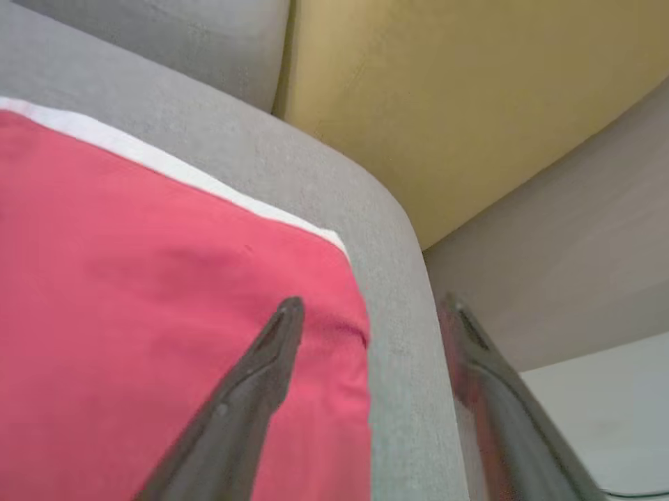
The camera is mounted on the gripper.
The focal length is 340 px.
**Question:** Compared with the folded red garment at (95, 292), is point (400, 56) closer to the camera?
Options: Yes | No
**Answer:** No

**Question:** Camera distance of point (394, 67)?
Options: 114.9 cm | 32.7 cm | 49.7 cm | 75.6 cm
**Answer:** 32.7 cm

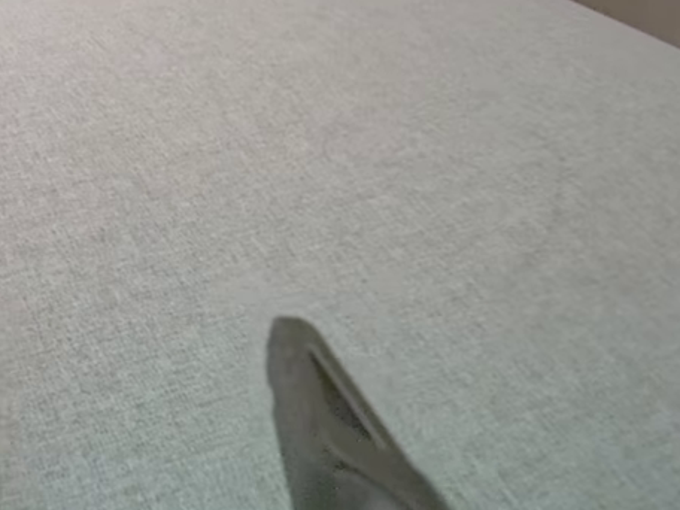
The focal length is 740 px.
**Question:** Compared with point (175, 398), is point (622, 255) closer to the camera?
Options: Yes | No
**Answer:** No

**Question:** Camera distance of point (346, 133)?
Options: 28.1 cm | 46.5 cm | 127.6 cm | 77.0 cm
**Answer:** 28.1 cm

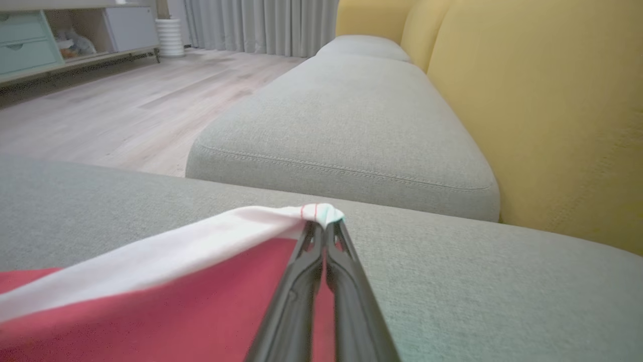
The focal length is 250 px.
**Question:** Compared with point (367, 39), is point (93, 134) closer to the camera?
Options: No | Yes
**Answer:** Yes

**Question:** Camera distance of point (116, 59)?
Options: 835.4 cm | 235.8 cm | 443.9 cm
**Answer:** 235.8 cm

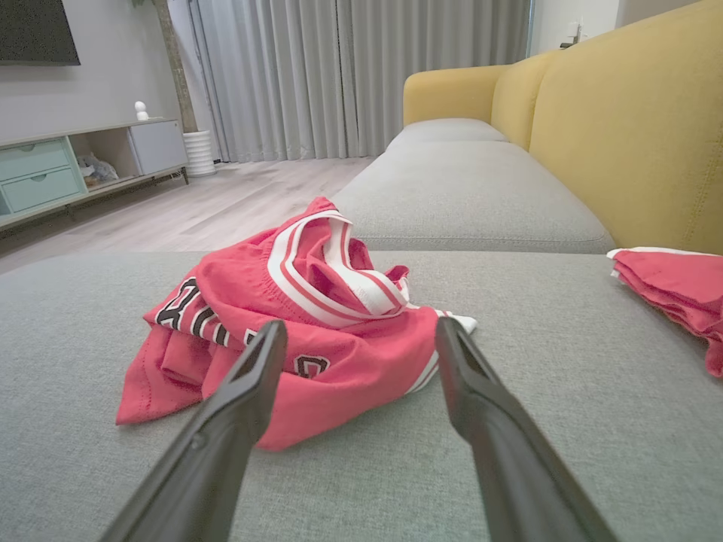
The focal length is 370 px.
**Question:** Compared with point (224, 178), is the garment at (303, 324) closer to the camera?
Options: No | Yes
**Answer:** Yes

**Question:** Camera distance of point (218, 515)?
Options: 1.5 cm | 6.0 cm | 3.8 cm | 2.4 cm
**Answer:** 6.0 cm

